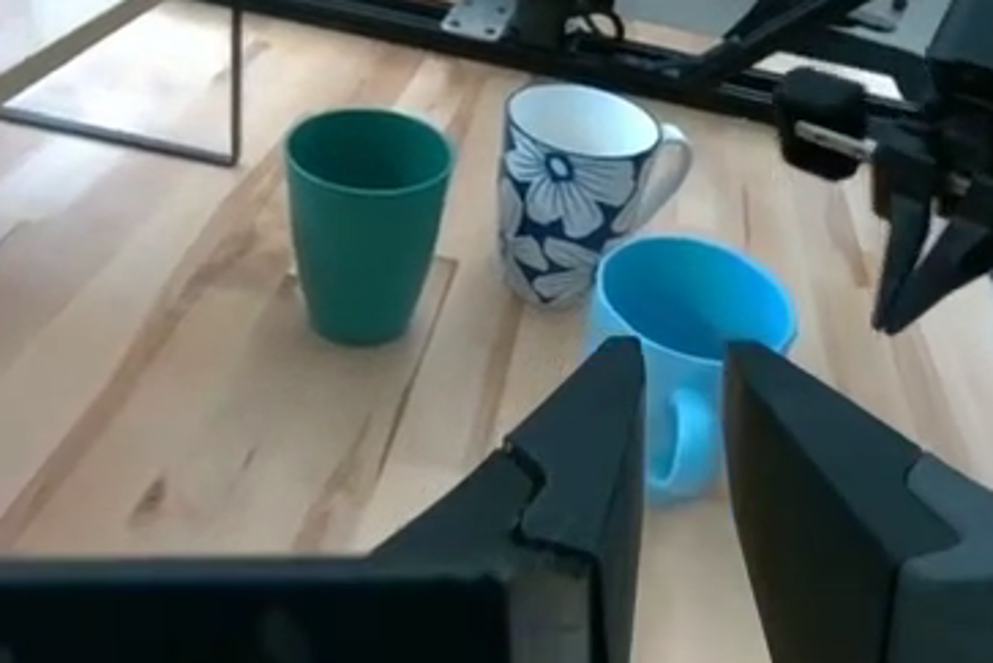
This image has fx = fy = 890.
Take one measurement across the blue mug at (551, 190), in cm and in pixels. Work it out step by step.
Actual span ≈ 11.1 cm
Edges: (500, 249), (630, 102)
Span in pixels = √((630 − 500)² + (249 − 102)²) = 196 px
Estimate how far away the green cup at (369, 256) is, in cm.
45.1
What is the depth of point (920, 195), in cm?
39.1
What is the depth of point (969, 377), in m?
0.529
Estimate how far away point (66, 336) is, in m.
0.410
